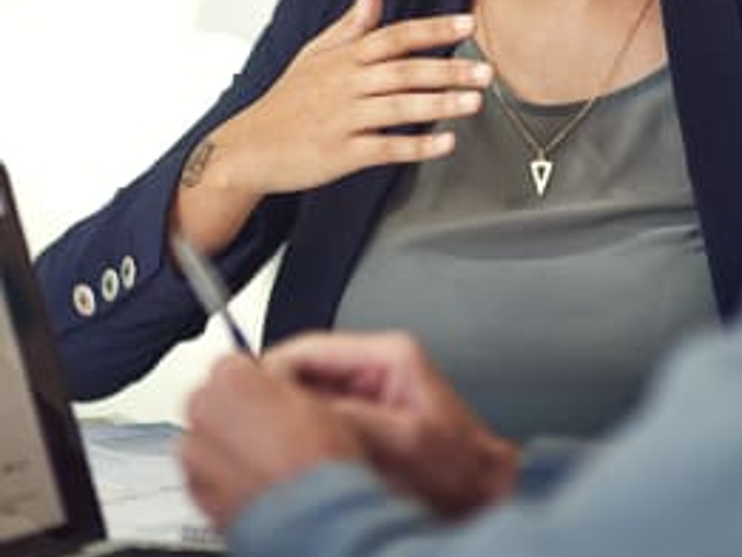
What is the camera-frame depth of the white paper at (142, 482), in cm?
172.0
